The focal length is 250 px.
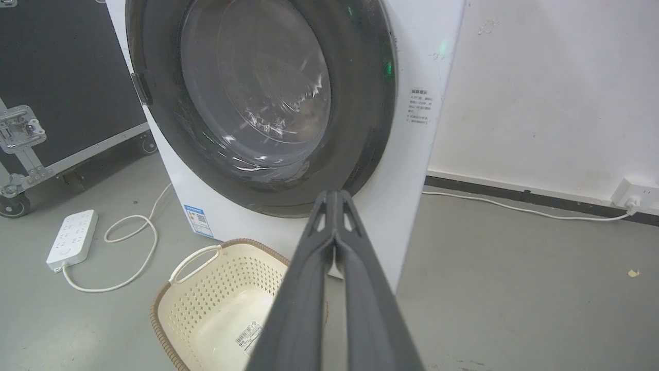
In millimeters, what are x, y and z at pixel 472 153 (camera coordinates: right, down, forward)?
(508, -106, 874)

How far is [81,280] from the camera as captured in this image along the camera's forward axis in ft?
2.180

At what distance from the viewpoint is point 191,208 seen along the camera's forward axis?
697 mm

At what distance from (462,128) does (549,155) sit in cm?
28.2

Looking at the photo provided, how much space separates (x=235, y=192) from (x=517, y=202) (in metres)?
0.955

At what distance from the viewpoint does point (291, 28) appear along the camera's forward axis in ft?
1.213

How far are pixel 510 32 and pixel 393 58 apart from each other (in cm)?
62.9

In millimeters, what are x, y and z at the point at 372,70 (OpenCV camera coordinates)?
(53, -134, 299)

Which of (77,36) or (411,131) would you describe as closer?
(411,131)

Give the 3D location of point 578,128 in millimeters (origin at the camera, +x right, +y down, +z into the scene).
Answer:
(753, -167, 722)

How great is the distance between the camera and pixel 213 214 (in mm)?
674

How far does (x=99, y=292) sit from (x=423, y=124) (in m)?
0.871

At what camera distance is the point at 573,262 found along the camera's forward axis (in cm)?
68.2

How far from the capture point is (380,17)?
0.268 m

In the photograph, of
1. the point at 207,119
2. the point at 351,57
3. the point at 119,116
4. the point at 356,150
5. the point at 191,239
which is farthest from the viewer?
the point at 119,116

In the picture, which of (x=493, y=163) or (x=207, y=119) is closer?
(x=207, y=119)

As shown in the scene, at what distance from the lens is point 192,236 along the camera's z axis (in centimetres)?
79.6

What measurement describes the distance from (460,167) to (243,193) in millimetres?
776

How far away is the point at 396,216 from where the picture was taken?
0.462m

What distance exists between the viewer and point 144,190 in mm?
1020

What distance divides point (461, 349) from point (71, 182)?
4.710 feet

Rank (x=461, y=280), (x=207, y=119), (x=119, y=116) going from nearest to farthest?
(x=207, y=119) → (x=461, y=280) → (x=119, y=116)

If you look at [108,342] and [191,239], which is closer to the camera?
[108,342]
